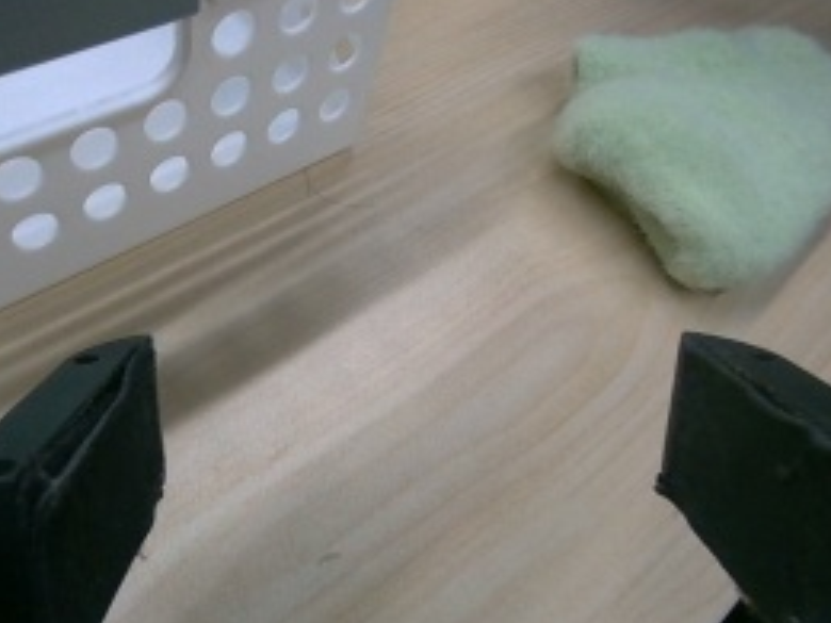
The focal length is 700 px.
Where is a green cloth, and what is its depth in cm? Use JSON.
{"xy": [727, 129], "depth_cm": 18.7}
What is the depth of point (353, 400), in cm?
15.1
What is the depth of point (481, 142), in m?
0.202
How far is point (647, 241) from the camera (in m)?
0.191
